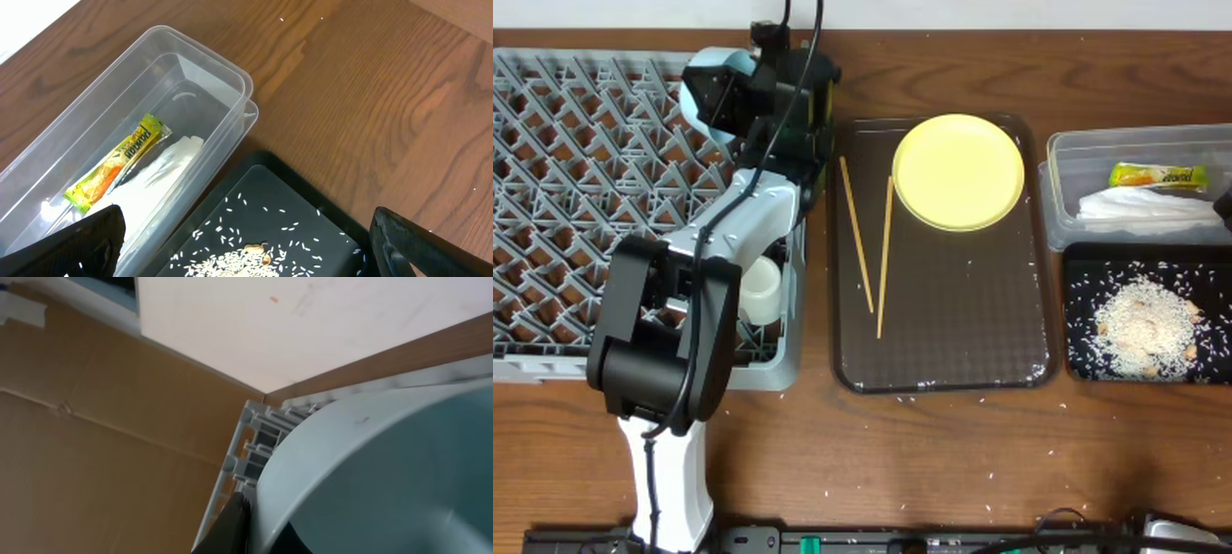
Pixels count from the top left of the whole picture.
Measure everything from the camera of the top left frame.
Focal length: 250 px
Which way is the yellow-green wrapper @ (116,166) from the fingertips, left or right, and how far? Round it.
15 cm to the left
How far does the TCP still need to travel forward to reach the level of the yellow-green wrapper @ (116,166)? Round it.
18 cm
